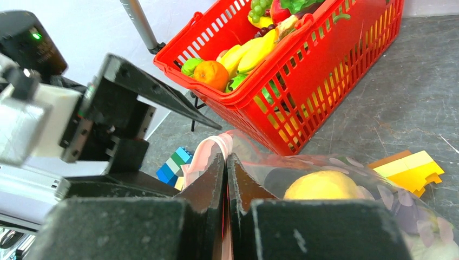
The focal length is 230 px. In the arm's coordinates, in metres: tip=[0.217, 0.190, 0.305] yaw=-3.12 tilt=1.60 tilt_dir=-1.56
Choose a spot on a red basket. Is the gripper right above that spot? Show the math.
Red basket: at (322, 58)
Spot straight below the gripper: (225, 157)
Gap right in the image: about 0.091 m
Gap up in the image: about 0.242 m
Image right, in the arm's axes = (cos(yaw), sin(yaw)) = (cos(-3.12), sin(-3.12)) = (-1.000, -0.022)
Image up, in the arm's axes = (-sin(yaw), cos(yaw)) = (0.022, -1.000)
Move = gap right * image right + gap up * image up = 0.091 * (-1.000, -0.022) + 0.242 * (0.022, -1.000) = (-0.086, -0.244) m
Goal = tip + move = (0.217, 0.190) + (-0.086, -0.244) = (0.131, -0.054) m
Distance to move = sqrt((-0.086)^2 + (-0.244)^2) = 0.259 m
Lined up (within 0.02 m)? 0.259 >= 0.02, so no
